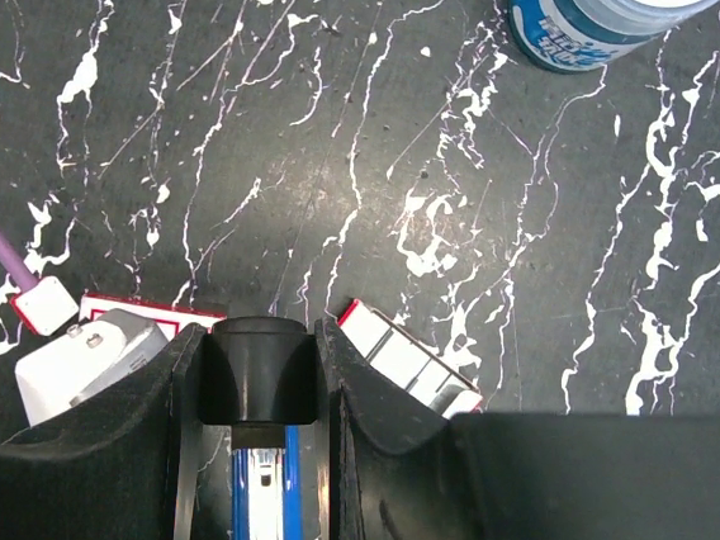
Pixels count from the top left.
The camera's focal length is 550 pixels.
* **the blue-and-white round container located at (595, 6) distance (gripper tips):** 18.3 centimetres
